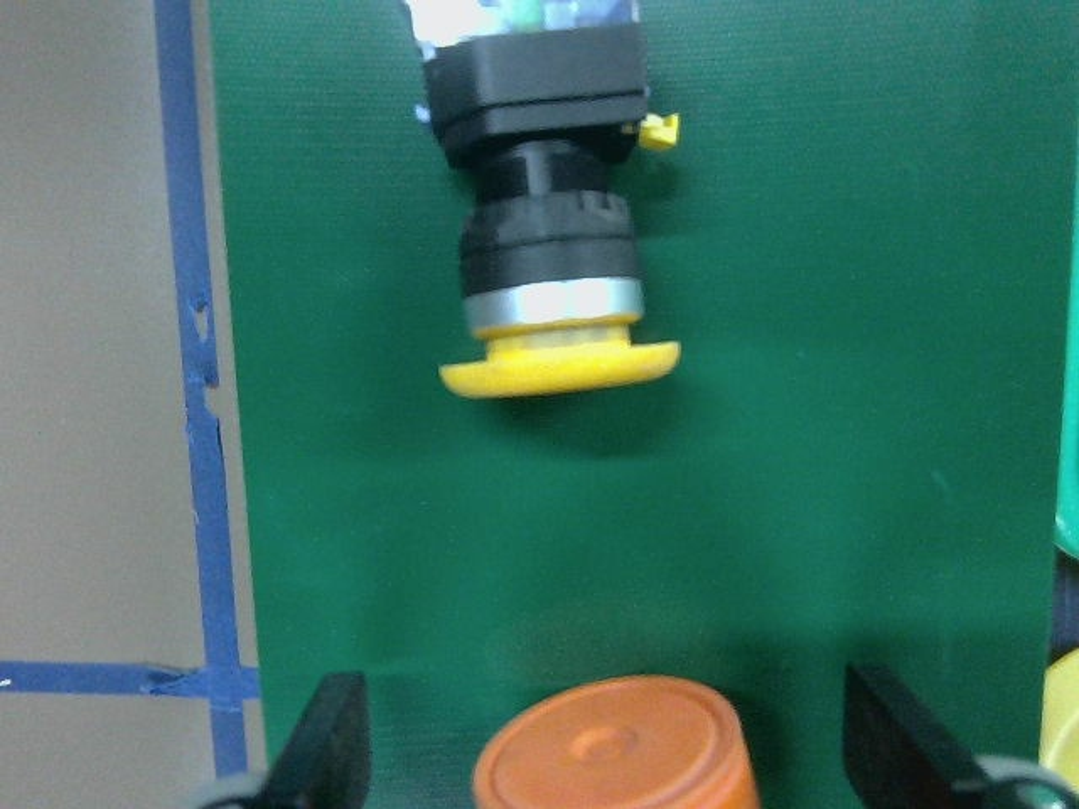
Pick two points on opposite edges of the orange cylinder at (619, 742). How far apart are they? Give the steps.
True span ≈ 4.6 cm
Edges: (489, 742), (746, 742)
Apparent span = 746 − 489 = 257 px
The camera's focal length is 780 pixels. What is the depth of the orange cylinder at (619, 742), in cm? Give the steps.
Depth = focal length × true span / apparent span = 780 × 4.6 / 257 = 14.0 cm
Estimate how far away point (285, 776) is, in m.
0.111
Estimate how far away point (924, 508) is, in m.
0.142
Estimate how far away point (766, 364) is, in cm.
14.1
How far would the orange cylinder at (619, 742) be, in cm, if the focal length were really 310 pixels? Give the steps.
Depth = focal length × true span / apparent span = 310 × 4.6 / 257 = 5.5 cm
